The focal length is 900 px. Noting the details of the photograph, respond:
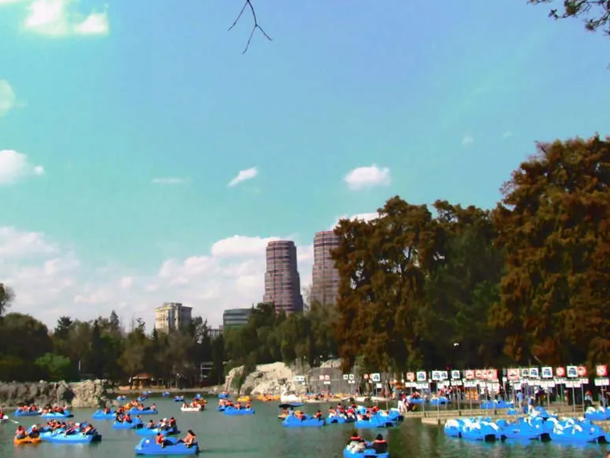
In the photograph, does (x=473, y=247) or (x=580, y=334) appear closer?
(x=580, y=334)

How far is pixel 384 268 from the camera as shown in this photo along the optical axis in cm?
7868

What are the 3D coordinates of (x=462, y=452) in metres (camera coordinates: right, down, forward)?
(7.16, 10.22, 41.88)

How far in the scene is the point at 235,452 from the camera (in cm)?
4551

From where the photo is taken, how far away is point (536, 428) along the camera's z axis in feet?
153

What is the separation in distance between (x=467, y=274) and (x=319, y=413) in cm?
2206

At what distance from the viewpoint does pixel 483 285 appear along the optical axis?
248 ft

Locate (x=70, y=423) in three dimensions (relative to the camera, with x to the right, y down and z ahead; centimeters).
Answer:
(-1647, 1367, 6170)

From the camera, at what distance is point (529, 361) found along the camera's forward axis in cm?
6503

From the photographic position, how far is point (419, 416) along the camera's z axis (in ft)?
222

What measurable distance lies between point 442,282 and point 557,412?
2395 centimetres

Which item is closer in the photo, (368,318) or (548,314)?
(548,314)

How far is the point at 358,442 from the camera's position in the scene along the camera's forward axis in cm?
3945

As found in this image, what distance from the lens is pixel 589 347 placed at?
53.7 meters

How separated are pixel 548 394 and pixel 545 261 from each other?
9643 mm

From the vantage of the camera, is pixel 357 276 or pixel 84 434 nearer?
pixel 84 434

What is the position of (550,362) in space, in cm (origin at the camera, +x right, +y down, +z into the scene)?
(1467, 803, 5574)

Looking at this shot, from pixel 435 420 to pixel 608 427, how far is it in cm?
1772

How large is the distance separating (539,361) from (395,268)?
22308mm

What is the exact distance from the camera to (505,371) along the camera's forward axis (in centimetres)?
6024

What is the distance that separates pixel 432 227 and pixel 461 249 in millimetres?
5569
